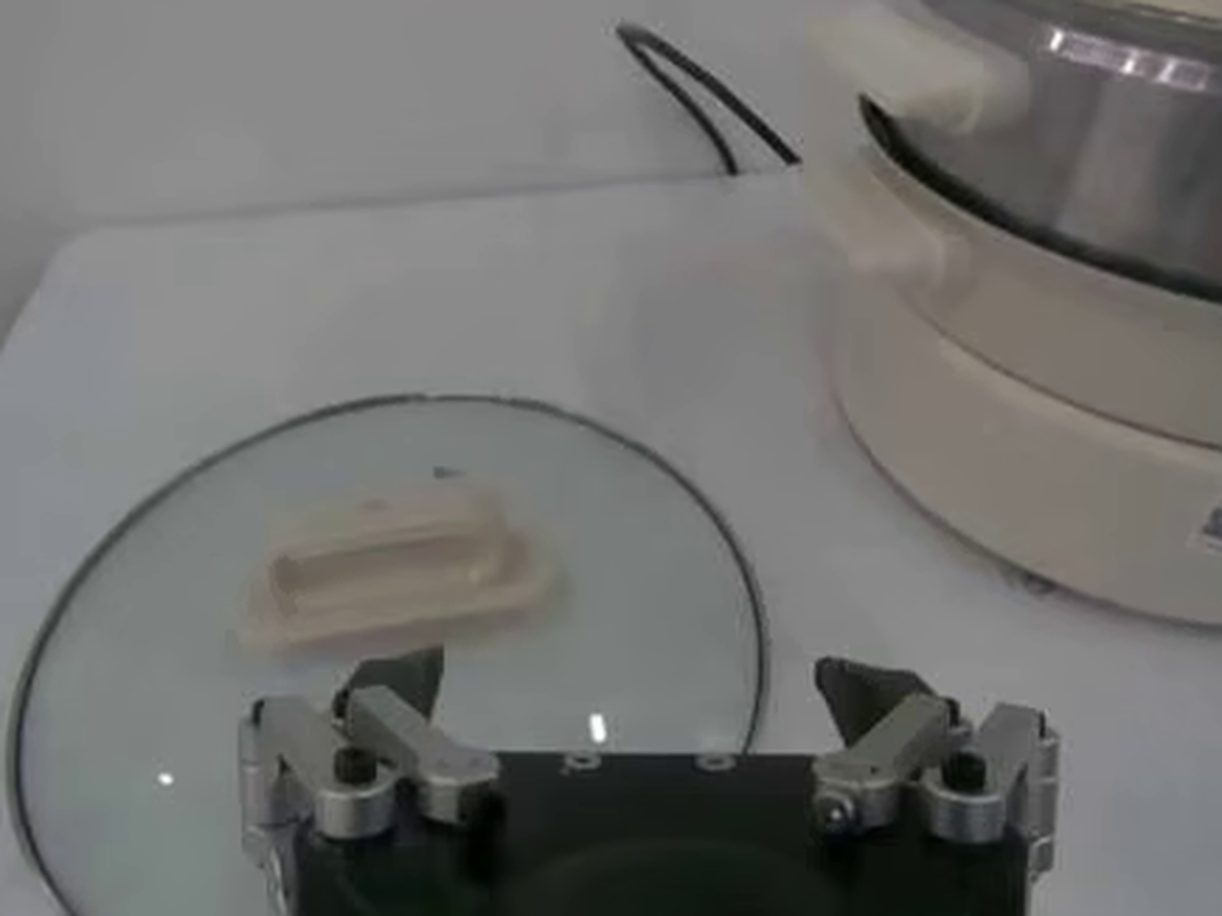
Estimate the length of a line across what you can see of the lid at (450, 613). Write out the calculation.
Real size ≈ 29.1 cm
Edge pixels: (15, 808), (703, 500)
Apparent size = √((703 - 15)² + (808 - 500)²) = 754 px
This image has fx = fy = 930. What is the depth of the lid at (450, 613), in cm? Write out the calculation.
Depth = focal length × real size / apparent size = 930 × 29.1 / 754 = 35.9 cm
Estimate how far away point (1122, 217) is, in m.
0.294
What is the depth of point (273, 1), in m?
0.545
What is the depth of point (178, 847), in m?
0.306
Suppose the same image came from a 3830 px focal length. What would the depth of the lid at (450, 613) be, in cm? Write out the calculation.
Depth = focal length × real size / apparent size = 3830 × 29.1 / 754 = 147.8 cm
